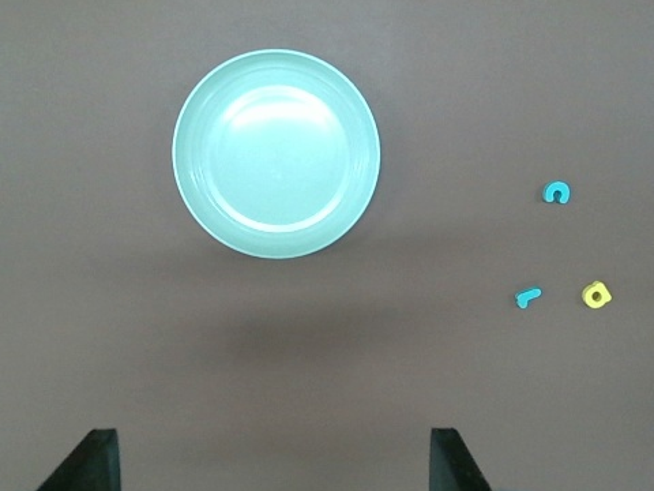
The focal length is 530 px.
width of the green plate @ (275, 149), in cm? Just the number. 19.6
